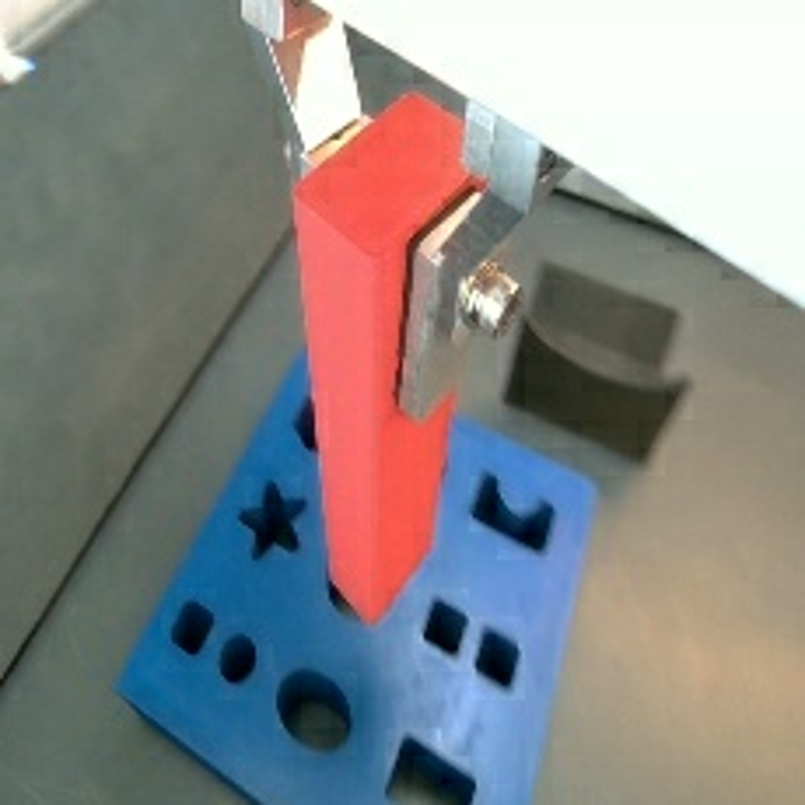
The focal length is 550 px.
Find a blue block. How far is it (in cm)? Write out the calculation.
Pixel: (407, 747)
Edges: (194, 548), (548, 716)
Size in pixels = √((548 − 194)² + (716 − 548)²) = 392 px
Real size ≈ 22.4 cm
Depth = focal length × real size / size in pixels = 550 × 22.4 / 392 = 31.4 cm
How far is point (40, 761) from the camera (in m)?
0.34
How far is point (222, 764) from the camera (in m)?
0.29
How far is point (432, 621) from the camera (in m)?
0.35
